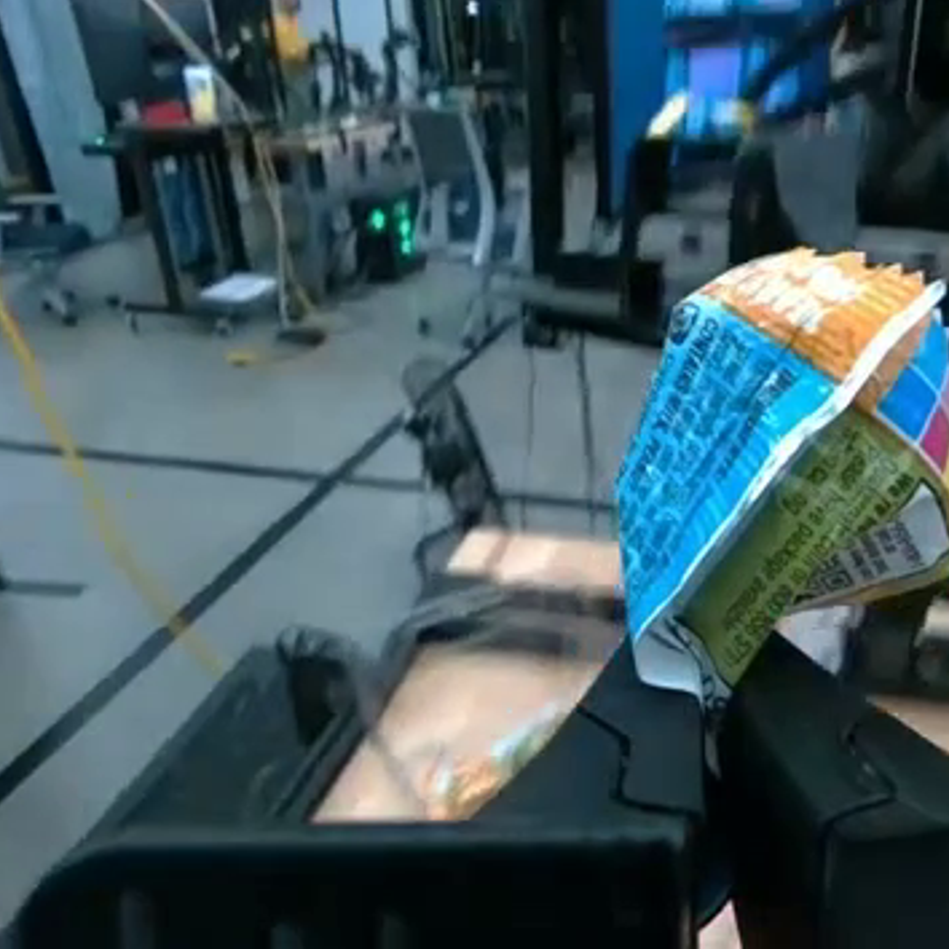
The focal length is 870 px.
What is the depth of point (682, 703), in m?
0.077
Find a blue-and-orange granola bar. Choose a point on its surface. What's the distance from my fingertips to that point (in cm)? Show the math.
Where the fingertips would meet: at (685, 627), depth ≈ 11.0 cm
Blue-and-orange granola bar: at (797, 467), depth ≈ 7.3 cm
Ahead = object depth - fingertip depth = 7.3 - 11.0 = -3.7 cm
Right of the fingertips ≈ 0.6 cm
Down from the fingertips ≈ -2.0 cm
Total distance = √(ahead² + right² + down²) = √((-3.7)² + 0.6² + (-2.0)²) = 4.2 cm
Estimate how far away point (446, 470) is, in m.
2.065
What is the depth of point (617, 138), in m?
1.014
